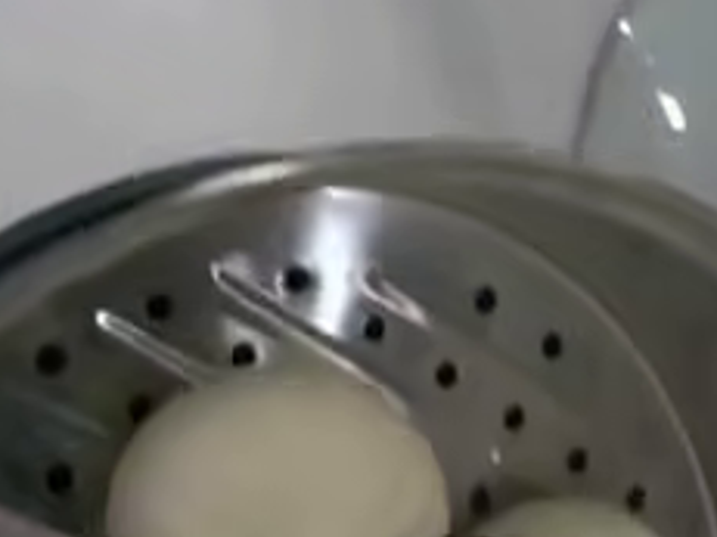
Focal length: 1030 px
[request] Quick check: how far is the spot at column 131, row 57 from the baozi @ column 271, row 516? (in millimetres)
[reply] 221 mm.
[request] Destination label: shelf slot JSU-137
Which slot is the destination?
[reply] Shelf slot JSU-137
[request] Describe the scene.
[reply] A round, shiny metal pan with a perforated surface holds smooth, cream-colored rounded items, cut off by the bottom of the photo. Behind it is a plain light grey surface, with a clear, glossy curved object at the upper right.
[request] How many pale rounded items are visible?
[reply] Two pale rounded items are visible.
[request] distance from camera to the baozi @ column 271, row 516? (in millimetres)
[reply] 215 mm.
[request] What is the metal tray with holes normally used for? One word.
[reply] Steaming
